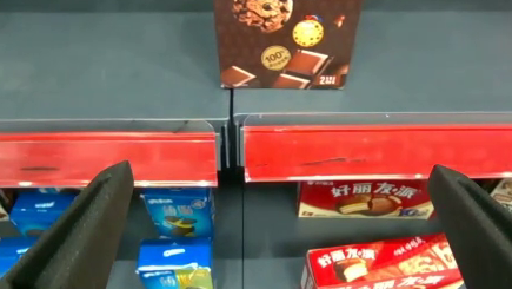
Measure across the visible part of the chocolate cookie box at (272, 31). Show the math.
Physical size ≈ 9.6 cm
Endpoints: (217, 31), (356, 31)
Apparent size = 356 − 217 = 139 px
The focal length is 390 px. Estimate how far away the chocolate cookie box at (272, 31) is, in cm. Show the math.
Distance from the camera = focal length × physical size ÷ apparent size = 390 × 9.6 ÷ 139 = 26.9 cm
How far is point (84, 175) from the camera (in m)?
0.28
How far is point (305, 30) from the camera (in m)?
0.26
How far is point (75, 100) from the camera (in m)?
0.28
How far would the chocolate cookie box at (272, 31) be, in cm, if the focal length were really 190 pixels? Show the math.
Distance from the camera = focal length × physical size ÷ apparent size = 190 × 9.6 ÷ 139 = 13.1 cm
